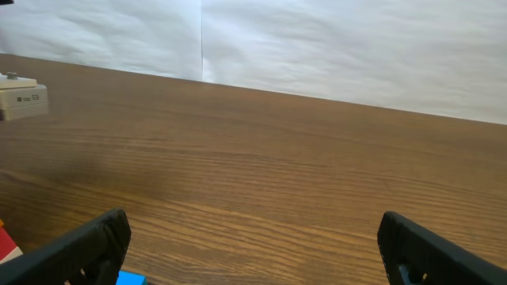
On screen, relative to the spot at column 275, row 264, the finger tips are higher.
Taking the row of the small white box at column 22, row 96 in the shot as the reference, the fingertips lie below it.
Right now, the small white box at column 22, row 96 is 8.9 in from the gripper tips.
